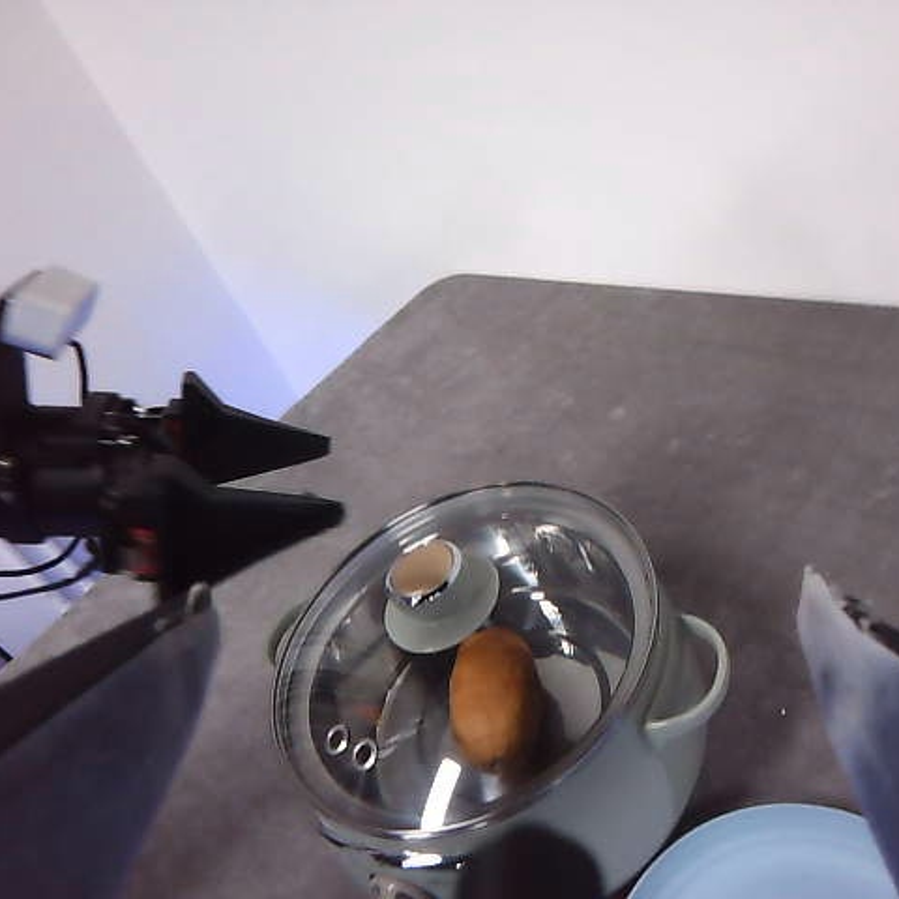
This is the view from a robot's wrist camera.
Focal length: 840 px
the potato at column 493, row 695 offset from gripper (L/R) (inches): left: 0.5
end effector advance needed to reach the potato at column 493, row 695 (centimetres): 28.5
